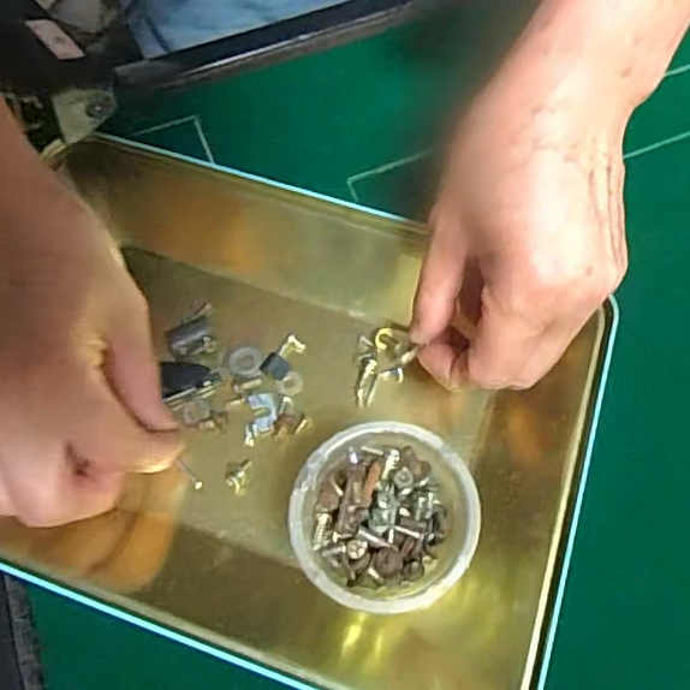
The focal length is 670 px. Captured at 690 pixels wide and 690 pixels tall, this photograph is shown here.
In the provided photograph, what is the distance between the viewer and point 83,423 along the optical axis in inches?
10.05

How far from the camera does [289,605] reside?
305 mm

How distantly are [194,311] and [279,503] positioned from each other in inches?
4.32

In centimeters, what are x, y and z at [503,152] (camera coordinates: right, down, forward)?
(5.8, -7.1, 24.7)

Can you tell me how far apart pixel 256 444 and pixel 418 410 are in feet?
0.261

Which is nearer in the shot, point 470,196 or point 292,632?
point 470,196

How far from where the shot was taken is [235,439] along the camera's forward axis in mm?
318

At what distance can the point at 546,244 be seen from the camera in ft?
0.778

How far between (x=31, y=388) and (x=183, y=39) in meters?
0.409

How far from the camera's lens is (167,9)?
1.716 ft

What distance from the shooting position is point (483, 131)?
0.254m

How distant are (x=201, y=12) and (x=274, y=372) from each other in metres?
0.345

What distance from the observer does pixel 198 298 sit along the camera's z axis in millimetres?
350

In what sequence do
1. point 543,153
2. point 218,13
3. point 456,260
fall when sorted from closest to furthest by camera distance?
point 543,153 → point 456,260 → point 218,13

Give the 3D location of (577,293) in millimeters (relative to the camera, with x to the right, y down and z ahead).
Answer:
(83, -18, 240)

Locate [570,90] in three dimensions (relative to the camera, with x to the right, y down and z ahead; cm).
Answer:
(8.2, -9.2, 24.4)

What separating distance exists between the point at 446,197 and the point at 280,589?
0.620 feet

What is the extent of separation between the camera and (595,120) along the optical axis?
9.81 inches

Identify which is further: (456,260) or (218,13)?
(218,13)

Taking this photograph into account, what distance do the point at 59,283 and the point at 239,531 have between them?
0.130m

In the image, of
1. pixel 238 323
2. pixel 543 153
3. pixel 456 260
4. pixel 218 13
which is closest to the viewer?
pixel 543 153

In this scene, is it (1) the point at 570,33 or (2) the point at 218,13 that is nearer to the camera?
(1) the point at 570,33

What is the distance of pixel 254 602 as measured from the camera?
308 millimetres
